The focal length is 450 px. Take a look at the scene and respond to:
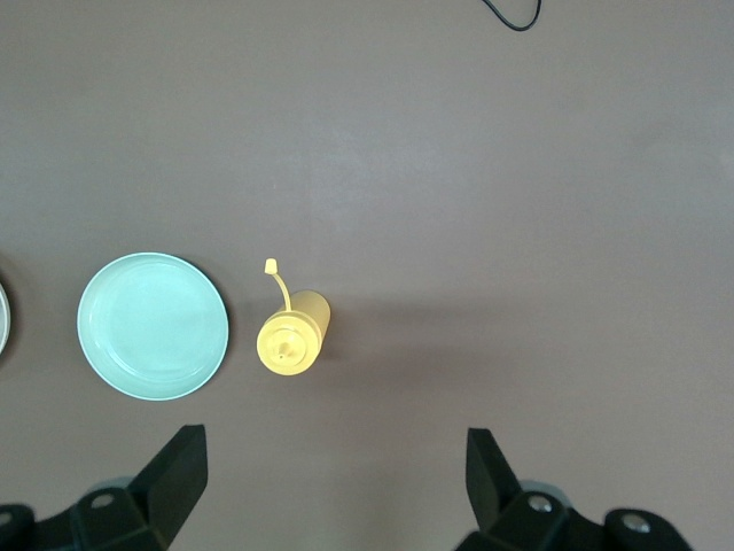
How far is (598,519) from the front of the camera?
2.074 feet

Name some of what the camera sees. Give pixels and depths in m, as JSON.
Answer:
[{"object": "yellow squeeze bottle", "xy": [294, 338], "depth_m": 0.433}]

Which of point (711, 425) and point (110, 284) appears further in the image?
point (711, 425)

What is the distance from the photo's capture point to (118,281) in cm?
58.2

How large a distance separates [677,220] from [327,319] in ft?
1.584

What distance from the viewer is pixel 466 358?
60.6 centimetres

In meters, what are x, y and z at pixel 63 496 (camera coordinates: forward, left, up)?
(0.631, 0.440, -0.314)

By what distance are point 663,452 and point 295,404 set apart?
0.524 metres

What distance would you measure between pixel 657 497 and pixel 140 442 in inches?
29.17

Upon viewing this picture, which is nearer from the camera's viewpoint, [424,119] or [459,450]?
[424,119]

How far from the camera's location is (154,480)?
0.115 meters

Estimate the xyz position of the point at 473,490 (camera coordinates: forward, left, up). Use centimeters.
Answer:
(13.7, -3.2, -6.6)

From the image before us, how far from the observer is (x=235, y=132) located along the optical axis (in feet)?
1.881

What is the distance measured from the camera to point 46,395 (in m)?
0.614

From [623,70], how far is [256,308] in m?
0.571

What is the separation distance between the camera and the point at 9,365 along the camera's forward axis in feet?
1.999

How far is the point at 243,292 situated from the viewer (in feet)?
1.959
